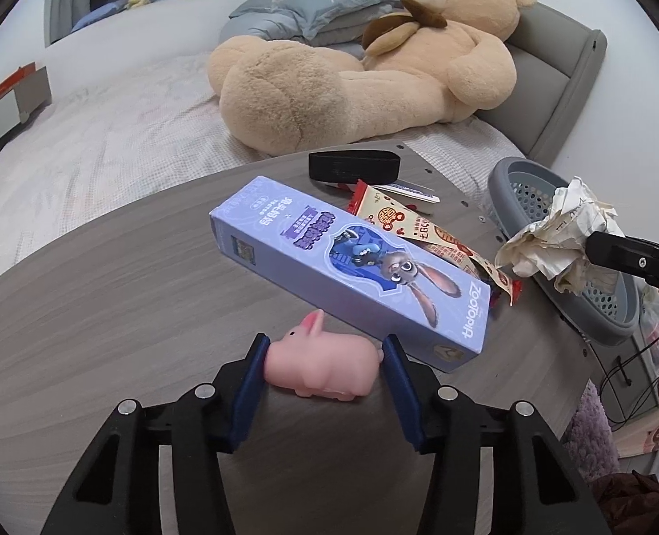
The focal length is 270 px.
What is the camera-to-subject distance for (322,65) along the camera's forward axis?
0.891 ft

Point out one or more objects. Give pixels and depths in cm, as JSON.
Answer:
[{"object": "pink rabbit toy", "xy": [322, 361], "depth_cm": 9.9}, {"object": "purple box", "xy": [349, 263], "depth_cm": 12.5}, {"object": "red-edged snack wrapper", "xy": [420, 227], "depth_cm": 15.5}]

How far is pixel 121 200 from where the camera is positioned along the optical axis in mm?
301

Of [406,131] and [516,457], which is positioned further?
[406,131]

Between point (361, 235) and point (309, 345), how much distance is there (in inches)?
2.47

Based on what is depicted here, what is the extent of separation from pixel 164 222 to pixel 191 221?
2.2 cm

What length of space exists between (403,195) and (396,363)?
133 mm

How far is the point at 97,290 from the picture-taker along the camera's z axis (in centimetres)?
12.5

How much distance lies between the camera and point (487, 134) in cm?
67.9

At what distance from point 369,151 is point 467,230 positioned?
0.340 feet

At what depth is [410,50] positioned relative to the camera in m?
0.532

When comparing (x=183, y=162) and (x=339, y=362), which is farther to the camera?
(x=183, y=162)

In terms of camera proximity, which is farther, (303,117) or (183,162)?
(183,162)

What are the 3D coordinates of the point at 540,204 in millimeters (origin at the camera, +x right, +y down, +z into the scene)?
(326, -98, 322)

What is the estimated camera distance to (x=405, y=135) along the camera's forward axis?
1.739 ft

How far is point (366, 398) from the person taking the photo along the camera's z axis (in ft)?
0.388

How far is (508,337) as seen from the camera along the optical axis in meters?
0.149

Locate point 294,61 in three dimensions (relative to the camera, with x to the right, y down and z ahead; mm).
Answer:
(-40, -242, 252)
